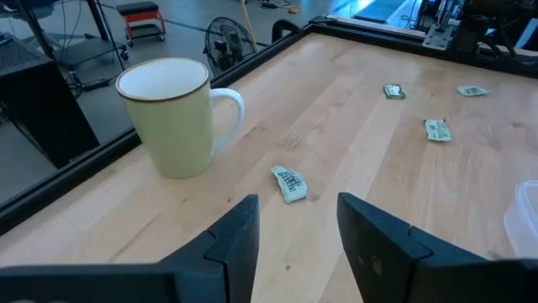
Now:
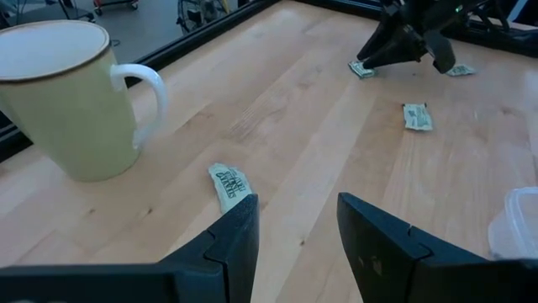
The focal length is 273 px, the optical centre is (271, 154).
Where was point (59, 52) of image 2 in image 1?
[175, 80]
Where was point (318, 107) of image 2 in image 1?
[352, 122]
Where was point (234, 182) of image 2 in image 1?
[293, 179]
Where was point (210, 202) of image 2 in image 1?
[275, 194]
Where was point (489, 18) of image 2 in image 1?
[497, 46]
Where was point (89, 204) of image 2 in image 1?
[181, 195]
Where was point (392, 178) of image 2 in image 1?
[420, 178]
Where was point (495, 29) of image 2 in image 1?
[503, 56]
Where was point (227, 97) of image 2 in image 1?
[275, 115]
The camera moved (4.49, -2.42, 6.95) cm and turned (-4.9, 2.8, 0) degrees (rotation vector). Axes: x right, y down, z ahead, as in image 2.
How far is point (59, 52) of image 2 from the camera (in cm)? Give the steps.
In image 1: (175, 80)
Lens distortion: small
Corrected for the turn = (175, 80) rotated by (4.9, -2.8, 0) degrees = (157, 53)
Shift in x = 157 - 59 = 98 px
Pixels from centre = 157 - 271 = -114 px
Depth = (focal length * move right - pixels from centre * move ahead) / shift = (273 * 4.49 - (-114) * 6.95) / 98 = (1225.77 - (-792.3)) / 98 = 2018.07 / 98 = 20.6 cm
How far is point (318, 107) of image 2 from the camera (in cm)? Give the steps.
In image 1: (352, 122)
Lens distortion: small
Corrected for the turn = (352, 122) rotated by (4.9, -2.8, 0) degrees = (339, 99)
Shift in x = 339 - 318 = 21 px
Pixels from centre = 339 - 271 = 68 px
Depth = (focal length * move right - pixels from centre * move ahead) / shift = (273 * 4.49 - 68 * 6.95) / 21 = (1225.77 - 472.6) / 21 = 753.17 / 21 = 35.9 cm
